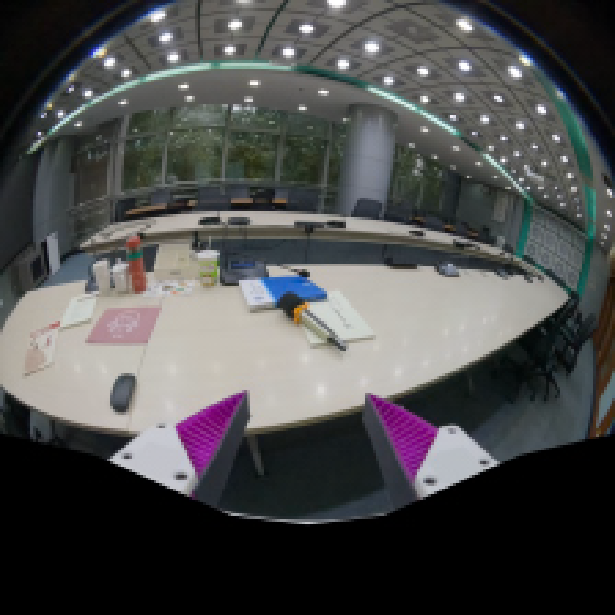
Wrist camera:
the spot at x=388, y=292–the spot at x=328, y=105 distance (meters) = 4.95
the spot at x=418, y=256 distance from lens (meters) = 4.11
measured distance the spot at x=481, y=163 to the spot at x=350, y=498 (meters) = 8.06
